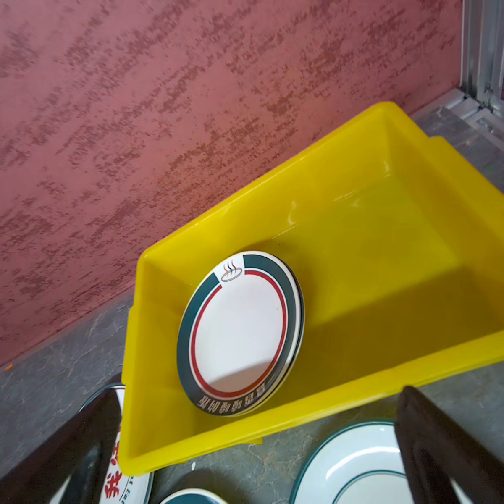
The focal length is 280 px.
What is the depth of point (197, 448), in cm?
22.8
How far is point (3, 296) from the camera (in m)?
0.526
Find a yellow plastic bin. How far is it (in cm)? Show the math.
Position in the image: (433, 295)
Edges: (282, 164), (359, 405)
Span in pixels = sqrt((359 - 282)^2 + (405 - 164)^2) = 253 px
True span ≈ 23.9 cm
Distance = focal length * true span / span in pixels = 280 * 23.9 / 253 = 26.5 cm
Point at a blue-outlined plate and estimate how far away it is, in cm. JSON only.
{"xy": [240, 337], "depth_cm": 34.5}
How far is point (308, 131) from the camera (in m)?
0.408
